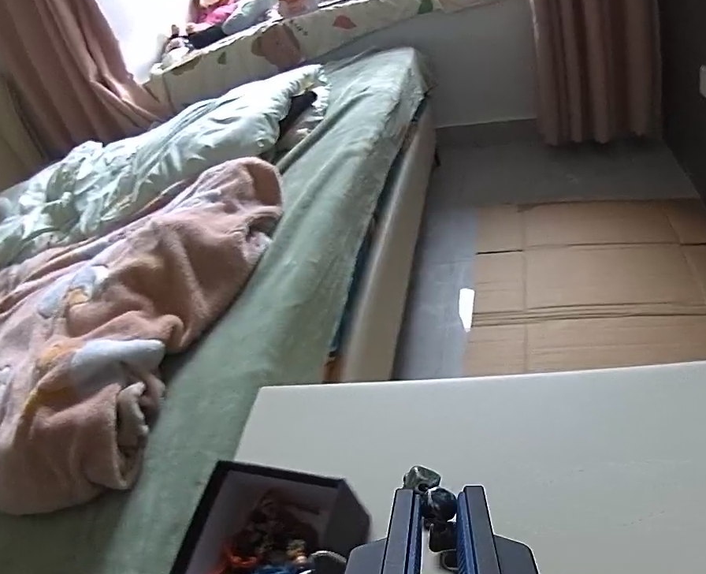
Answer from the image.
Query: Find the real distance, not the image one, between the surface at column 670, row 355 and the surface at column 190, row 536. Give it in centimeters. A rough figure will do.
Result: 90 centimeters.
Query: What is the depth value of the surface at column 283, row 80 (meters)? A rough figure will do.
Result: 1.02 meters.
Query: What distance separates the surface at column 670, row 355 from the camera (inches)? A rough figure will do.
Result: 31 inches.
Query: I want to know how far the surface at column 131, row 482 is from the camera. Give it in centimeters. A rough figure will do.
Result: 41 centimeters.
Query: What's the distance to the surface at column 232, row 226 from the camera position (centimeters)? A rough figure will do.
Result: 63 centimeters.
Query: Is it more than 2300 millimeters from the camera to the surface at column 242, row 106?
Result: Nope.
